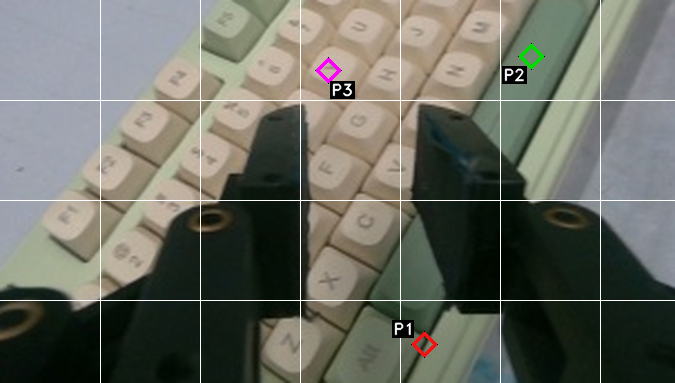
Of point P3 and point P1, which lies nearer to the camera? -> Point P1
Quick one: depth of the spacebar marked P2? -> 14.9 cm
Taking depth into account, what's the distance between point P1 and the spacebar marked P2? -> 9.2 cm
